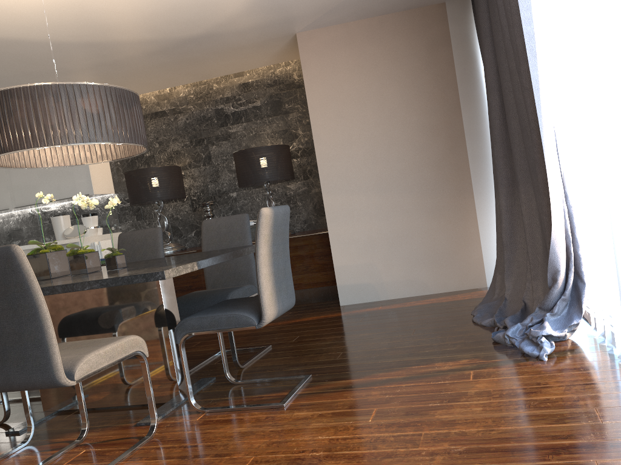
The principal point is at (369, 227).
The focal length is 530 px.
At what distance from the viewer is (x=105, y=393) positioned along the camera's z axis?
294cm

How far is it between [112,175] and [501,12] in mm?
5112

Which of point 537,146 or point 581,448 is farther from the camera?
point 537,146

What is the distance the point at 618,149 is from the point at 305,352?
2267 millimetres

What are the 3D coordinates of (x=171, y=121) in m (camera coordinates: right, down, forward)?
(-2.29, -1.23, 6.18)

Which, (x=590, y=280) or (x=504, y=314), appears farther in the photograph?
(x=504, y=314)

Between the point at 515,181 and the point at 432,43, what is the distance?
5.48ft

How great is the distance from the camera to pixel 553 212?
8.98 ft

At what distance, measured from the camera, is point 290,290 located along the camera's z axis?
2842 mm

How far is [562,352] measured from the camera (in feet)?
8.97

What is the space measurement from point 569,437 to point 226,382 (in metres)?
1.99

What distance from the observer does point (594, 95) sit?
2377 mm

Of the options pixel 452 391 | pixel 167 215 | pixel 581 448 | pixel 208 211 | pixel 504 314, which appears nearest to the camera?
pixel 581 448

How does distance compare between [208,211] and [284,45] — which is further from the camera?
[208,211]

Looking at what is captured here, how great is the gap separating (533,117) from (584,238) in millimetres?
702

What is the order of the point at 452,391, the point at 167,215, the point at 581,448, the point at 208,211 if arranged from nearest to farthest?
1. the point at 581,448
2. the point at 452,391
3. the point at 208,211
4. the point at 167,215

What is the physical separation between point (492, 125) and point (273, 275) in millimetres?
1945

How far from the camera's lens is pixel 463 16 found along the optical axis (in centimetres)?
458

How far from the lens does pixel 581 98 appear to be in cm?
241

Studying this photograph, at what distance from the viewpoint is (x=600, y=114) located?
2183mm

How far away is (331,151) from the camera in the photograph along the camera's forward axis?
190 inches

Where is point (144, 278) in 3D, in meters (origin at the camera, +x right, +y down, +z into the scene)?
(-0.97, 0.22, 2.31)

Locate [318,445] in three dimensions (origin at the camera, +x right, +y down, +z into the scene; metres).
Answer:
(-0.20, 0.86, 2.09)
